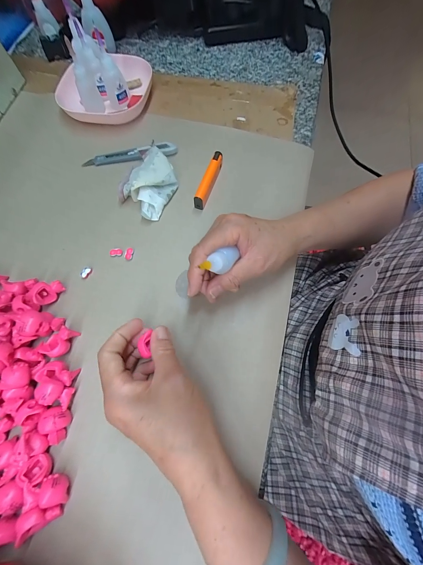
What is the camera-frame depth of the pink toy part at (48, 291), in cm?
27.6
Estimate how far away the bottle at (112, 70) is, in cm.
34.1
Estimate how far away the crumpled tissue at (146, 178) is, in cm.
31.9
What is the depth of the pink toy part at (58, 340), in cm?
25.8
